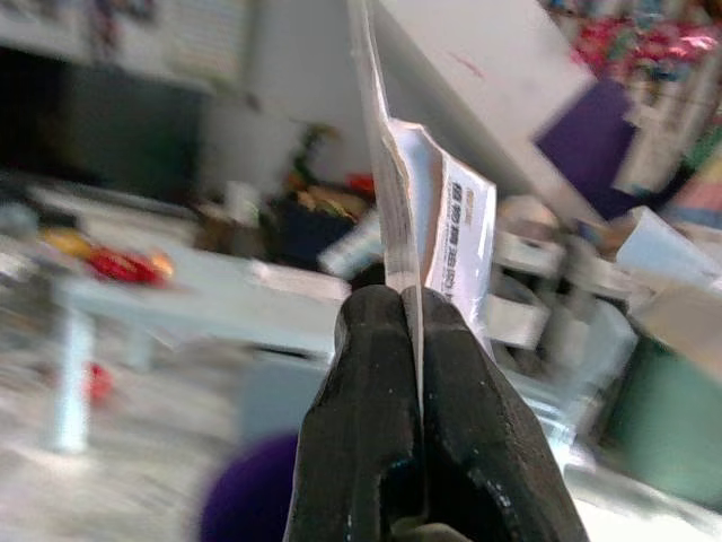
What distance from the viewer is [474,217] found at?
0.466 ft

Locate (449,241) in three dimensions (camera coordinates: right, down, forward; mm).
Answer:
(25, -9, 135)

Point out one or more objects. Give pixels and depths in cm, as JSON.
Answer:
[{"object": "packet", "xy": [448, 215], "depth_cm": 13.5}]

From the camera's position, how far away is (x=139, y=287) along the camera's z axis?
113.9cm

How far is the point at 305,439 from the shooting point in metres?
0.062

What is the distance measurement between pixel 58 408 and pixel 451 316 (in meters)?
1.334

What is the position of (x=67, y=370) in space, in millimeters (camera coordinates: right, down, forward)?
(-715, 236, 1097)

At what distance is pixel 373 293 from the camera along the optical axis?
0.084 m

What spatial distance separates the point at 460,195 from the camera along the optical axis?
13.8 centimetres

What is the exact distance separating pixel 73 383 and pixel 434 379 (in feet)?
4.221

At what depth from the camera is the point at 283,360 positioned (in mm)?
744

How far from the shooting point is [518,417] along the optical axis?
0.205 ft

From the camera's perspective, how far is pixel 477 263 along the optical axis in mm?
142
